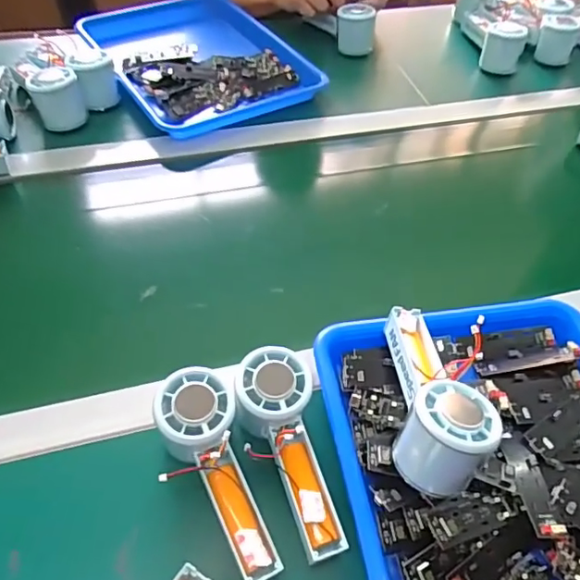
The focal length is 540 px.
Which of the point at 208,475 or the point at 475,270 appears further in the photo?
the point at 475,270

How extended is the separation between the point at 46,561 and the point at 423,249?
4.105ft

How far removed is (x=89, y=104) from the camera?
701 mm

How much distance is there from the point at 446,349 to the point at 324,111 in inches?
16.73

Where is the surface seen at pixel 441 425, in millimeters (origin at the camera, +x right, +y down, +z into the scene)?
(96, 85, 342)

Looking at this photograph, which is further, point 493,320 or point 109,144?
point 109,144

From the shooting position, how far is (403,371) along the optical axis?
16.39 inches

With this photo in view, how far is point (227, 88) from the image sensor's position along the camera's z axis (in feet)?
2.457

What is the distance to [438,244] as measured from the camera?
1.504 m

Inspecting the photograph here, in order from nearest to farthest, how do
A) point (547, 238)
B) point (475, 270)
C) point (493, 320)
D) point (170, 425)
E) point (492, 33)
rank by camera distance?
point (170, 425), point (493, 320), point (492, 33), point (547, 238), point (475, 270)

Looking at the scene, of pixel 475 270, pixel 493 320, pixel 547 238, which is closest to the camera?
pixel 493 320

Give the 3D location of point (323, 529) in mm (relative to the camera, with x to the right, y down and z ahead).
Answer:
(23, 164, 372)

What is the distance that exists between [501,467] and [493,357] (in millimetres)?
114

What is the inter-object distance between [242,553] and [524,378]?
275mm

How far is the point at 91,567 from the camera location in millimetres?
441

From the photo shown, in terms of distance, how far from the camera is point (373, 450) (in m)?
0.396

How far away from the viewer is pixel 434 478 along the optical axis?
0.374 meters

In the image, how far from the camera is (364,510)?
0.377m

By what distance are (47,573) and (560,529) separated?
0.388 metres

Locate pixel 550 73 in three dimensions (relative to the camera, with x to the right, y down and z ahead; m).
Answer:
(0.424, -0.351, 0.878)

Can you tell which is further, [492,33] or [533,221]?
[533,221]

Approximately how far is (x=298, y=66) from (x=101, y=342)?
81.8cm

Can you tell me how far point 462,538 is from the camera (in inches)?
14.44
